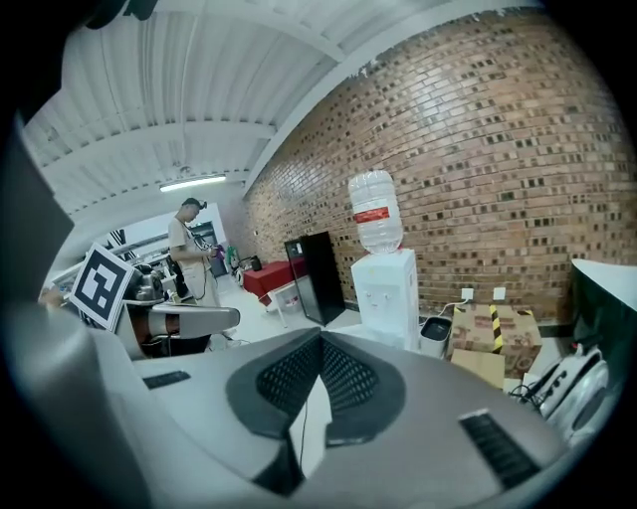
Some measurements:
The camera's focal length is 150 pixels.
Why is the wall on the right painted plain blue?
It isn't; it's brown brick.

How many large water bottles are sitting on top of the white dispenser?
Just one.

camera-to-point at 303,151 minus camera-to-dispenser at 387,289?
2.8 ft farther.

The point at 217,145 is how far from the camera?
Somewhere near 5.9 ft.

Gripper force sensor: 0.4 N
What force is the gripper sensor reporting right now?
The gripper force sensor is reporting 0.4 N.

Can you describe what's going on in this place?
This is a wide-angle view of an indoor workspace with a brick wall and a white ribbed ceiling. A person in a cap and light clothing stands on the left near some equipment, and a black-and-white square marker is mounted close by. Along the wall are a black cabinet, a white water dispenser and a cardboard box with striped tape.

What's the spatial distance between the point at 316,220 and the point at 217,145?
About 6.8 ft, straight-line.

